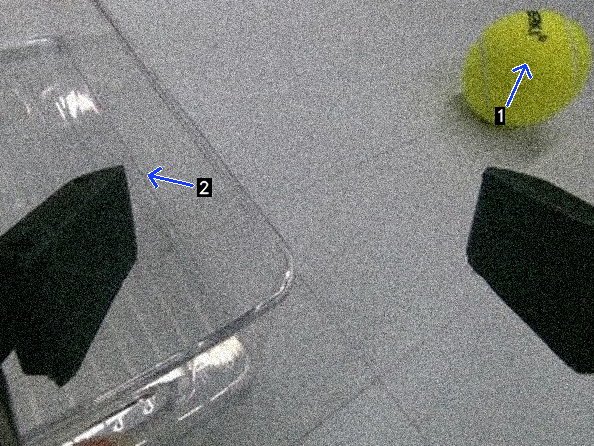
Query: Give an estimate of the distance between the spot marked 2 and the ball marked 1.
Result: about 210 millimetres
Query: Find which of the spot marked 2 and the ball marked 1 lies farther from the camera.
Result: the ball marked 1
